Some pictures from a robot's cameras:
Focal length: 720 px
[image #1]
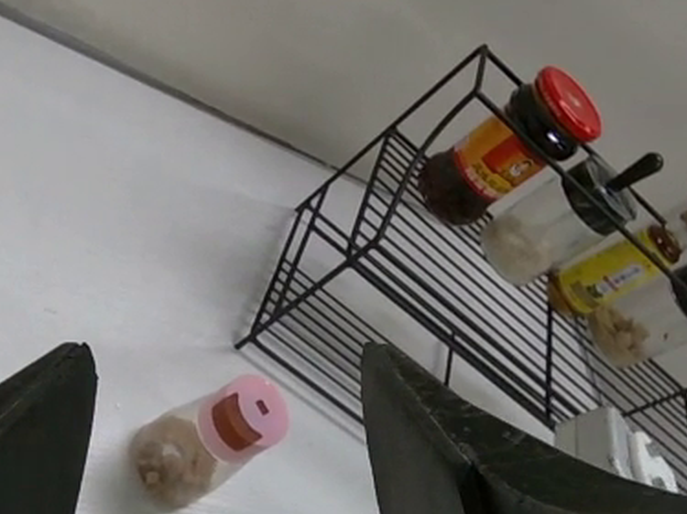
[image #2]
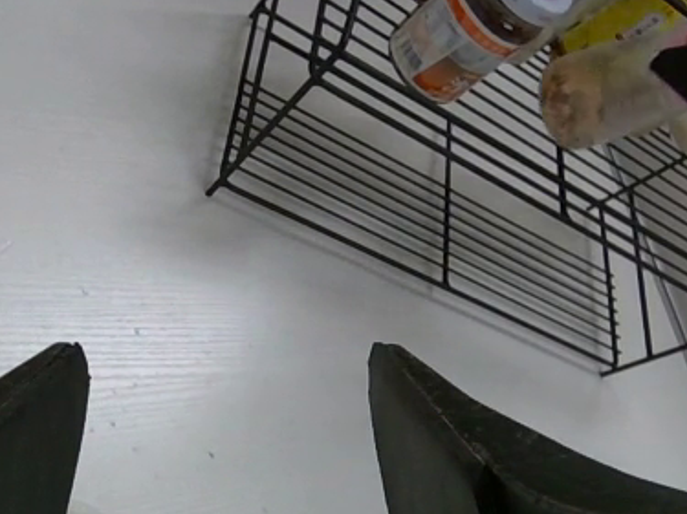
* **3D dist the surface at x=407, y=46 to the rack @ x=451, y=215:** 24.3 centimeters
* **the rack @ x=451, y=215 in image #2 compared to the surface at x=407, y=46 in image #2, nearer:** the surface at x=407, y=46 in image #2
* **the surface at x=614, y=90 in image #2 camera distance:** 45.2 centimeters
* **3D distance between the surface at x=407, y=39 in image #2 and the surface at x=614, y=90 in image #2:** 12.7 centimeters
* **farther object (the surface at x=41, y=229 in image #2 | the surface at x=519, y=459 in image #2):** the surface at x=41, y=229 in image #2
